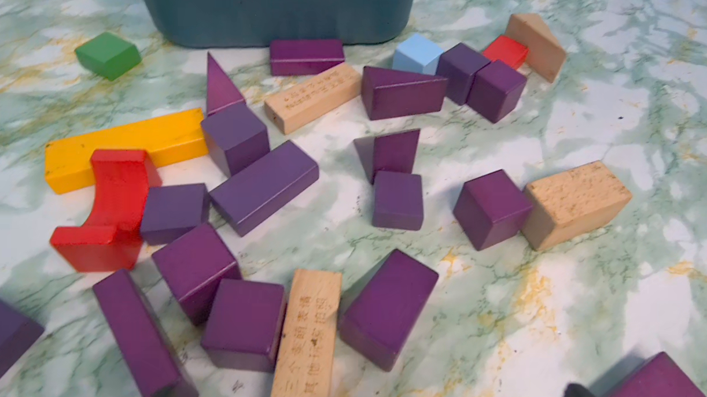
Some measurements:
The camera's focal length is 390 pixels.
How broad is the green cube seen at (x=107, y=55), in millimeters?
35
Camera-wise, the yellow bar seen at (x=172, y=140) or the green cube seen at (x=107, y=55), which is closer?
yellow bar
